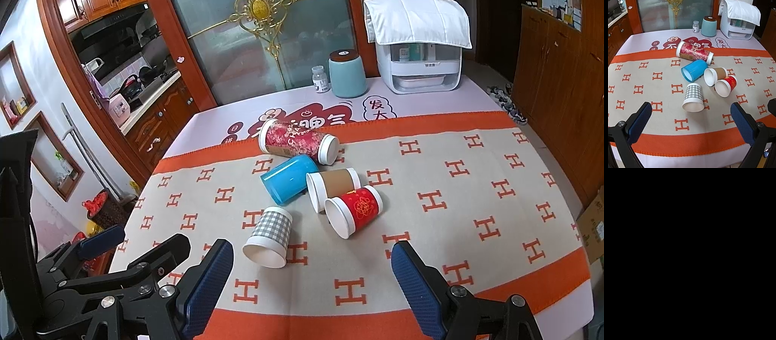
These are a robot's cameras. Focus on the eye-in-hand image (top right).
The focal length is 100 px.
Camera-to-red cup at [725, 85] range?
approx. 13.9 in
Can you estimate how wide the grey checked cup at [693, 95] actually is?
approx. 2.4 in
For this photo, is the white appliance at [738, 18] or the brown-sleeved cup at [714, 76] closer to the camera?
the brown-sleeved cup
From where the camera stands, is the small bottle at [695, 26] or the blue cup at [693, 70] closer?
the blue cup
